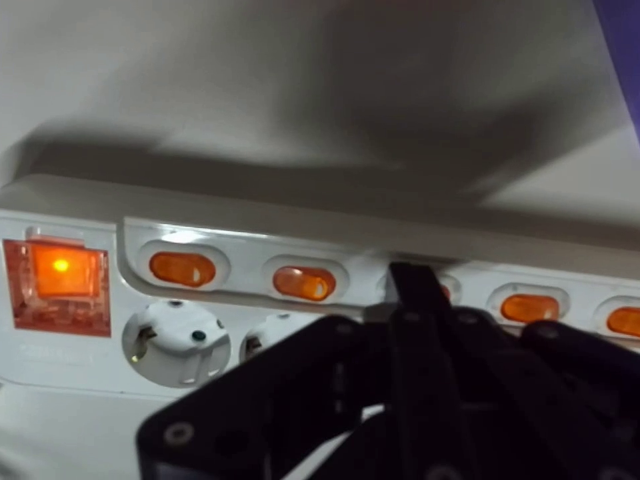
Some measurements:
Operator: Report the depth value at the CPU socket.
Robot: Not in view
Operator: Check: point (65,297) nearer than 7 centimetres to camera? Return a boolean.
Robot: False
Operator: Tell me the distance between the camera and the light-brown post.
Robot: Can't see any light-brown post
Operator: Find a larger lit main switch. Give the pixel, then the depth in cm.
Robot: (59,277), 15.9 centimetres
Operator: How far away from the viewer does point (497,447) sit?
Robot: 8.6 centimetres
